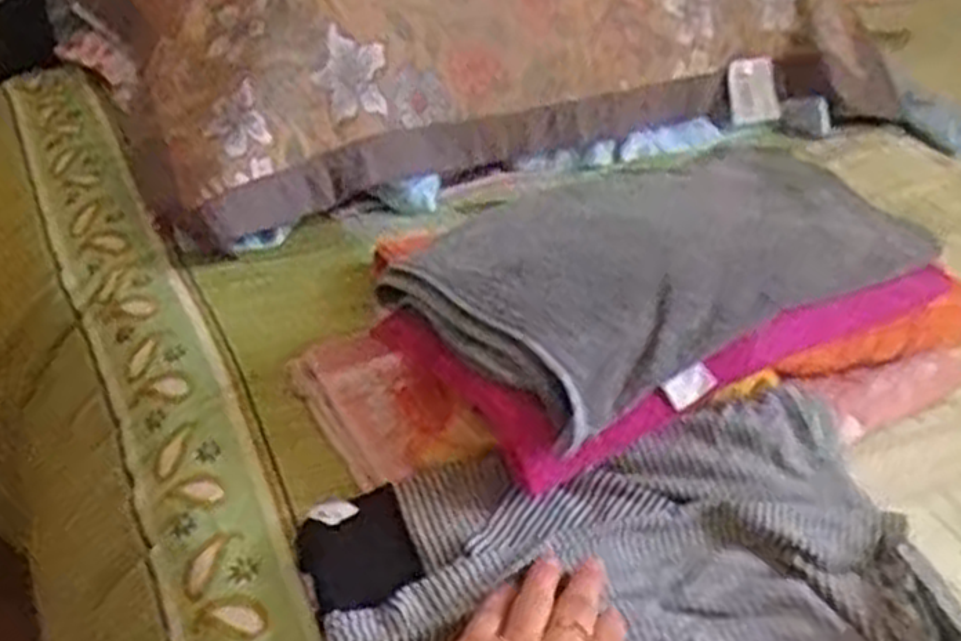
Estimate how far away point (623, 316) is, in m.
0.64
